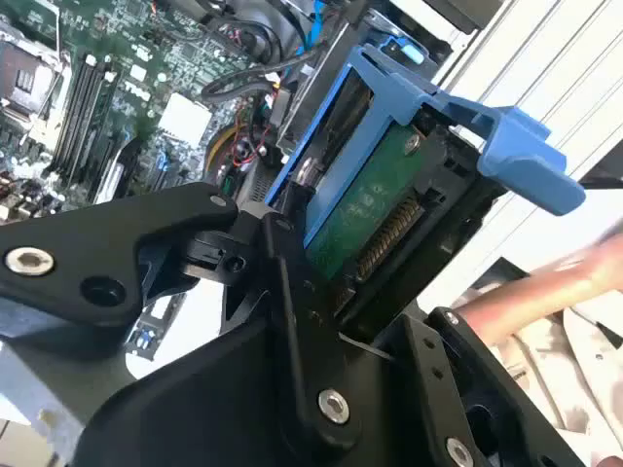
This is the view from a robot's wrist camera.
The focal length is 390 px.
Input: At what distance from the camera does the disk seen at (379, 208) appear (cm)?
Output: 10.7
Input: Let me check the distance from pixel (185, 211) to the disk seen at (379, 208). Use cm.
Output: 5.1
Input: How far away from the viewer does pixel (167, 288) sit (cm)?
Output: 10.6
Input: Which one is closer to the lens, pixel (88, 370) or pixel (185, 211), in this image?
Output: pixel (88, 370)
